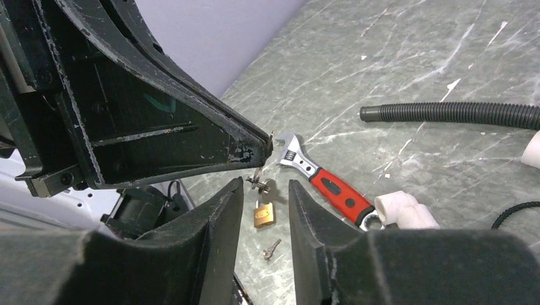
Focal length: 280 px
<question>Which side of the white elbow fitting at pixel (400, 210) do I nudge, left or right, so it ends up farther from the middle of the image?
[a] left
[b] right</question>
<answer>[a] left</answer>
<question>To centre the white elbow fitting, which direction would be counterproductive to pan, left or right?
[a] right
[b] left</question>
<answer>[b] left</answer>
